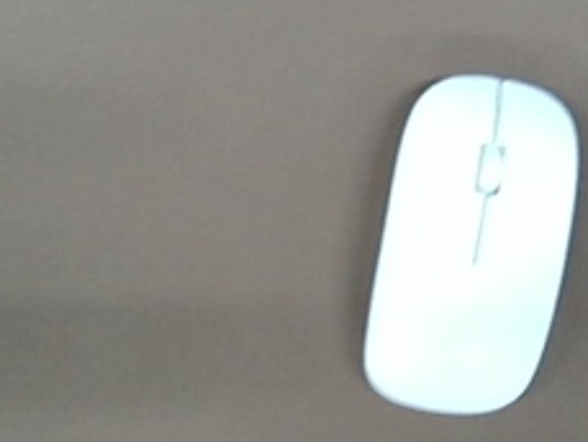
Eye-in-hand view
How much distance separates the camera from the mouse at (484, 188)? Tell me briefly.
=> The range from the camera to the mouse at (484, 188) is 303 millimetres.
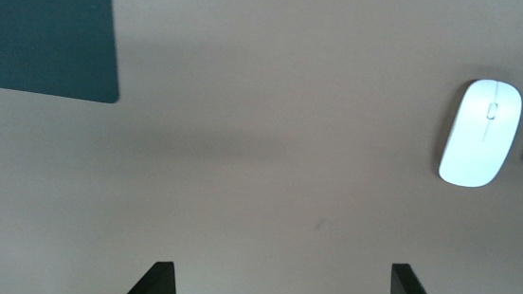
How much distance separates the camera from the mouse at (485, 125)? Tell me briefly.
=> The range from the camera to the mouse at (485, 125) is 347 millimetres.
